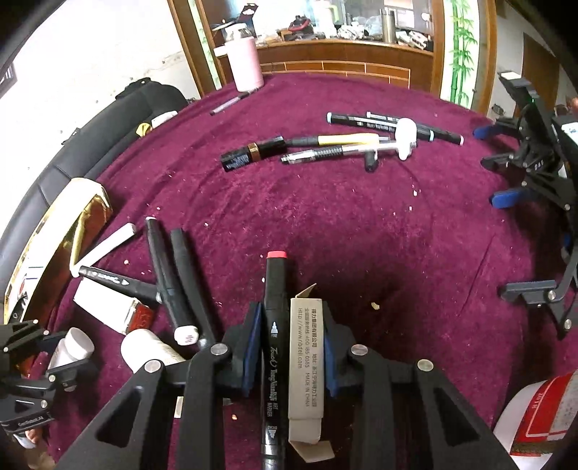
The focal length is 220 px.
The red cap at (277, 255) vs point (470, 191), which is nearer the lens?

red cap at (277, 255)

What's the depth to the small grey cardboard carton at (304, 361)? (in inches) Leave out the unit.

3.3

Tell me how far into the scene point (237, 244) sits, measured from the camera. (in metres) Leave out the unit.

0.173

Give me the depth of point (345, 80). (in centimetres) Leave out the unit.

38.8

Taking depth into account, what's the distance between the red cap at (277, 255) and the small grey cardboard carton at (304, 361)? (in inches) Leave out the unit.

2.7

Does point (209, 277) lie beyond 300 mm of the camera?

no

